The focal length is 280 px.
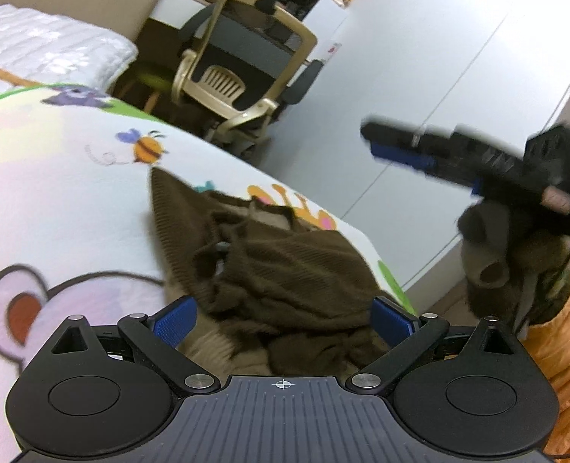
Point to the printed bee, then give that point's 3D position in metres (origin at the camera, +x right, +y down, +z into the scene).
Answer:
[145,149], at (-0.168, -0.099, 0.305)

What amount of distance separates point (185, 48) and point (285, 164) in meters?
0.78

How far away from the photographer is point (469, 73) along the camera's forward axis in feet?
2.48

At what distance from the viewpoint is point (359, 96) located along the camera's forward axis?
115.6 centimetres

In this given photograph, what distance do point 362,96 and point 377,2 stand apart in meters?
0.69

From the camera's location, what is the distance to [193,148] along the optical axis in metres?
0.38

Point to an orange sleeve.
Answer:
[561, 344]

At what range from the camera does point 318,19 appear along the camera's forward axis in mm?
1272

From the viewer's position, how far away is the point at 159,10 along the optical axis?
855mm

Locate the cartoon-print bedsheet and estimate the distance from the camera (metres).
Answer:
(73, 192), 0.198 metres

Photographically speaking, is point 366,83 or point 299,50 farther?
point 366,83

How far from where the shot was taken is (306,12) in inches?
49.38

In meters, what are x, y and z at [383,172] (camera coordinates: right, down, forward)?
(0.367, -0.222, 1.010)

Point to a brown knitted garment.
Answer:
[281, 268]

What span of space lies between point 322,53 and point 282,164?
705mm

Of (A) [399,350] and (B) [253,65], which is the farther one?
(B) [253,65]

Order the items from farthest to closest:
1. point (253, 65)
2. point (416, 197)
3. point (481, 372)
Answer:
point (253, 65) > point (416, 197) > point (481, 372)

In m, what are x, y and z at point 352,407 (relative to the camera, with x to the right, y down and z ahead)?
(0.014, 0.038, 0.052)

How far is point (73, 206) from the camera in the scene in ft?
0.62

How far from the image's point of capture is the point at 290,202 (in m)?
0.44

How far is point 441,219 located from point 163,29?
4.694 feet
